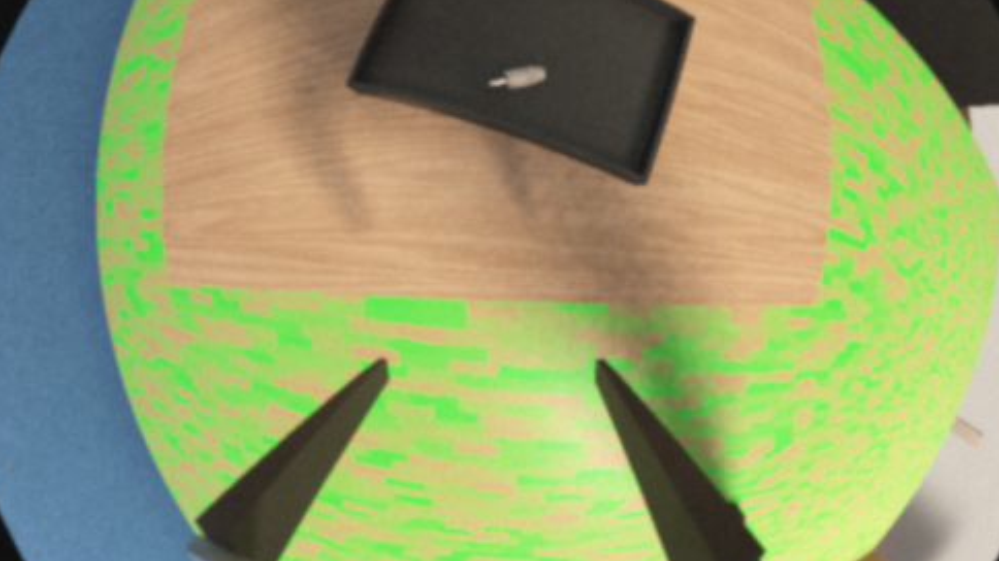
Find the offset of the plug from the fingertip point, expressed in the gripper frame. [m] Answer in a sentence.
The hand-frame displacement from the fingertips to the plug is 0.013 m to the right, 0.141 m up and 0.058 m forward.
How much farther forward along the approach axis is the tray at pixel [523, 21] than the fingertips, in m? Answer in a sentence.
Along the tool axis, the tray sits beyond the tool tip by 0.067 m.
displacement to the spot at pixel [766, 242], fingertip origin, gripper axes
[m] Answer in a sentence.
The move that takes the tool tip to the spot at pixel [766, 242], in its own frame, is 0.195 m to the right, 0.052 m up and 0.079 m forward.
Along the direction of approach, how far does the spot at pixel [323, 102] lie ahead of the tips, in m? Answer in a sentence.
Looking down the gripper's axis, the fingertips are behind the spot at pixel [323, 102] by 0.069 m.
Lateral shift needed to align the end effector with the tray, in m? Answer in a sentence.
To line the gripper up with the tray, it needs to move 0.016 m to the right.
